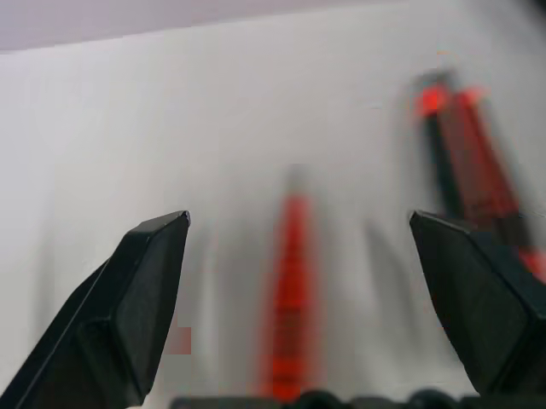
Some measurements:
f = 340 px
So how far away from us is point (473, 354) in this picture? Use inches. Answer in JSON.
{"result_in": 2.9}

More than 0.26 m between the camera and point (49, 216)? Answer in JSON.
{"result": false}

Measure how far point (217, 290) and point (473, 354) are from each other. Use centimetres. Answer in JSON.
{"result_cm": 8.9}

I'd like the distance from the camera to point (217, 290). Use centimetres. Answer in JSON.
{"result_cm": 13.3}

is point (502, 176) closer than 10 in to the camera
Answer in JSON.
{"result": true}

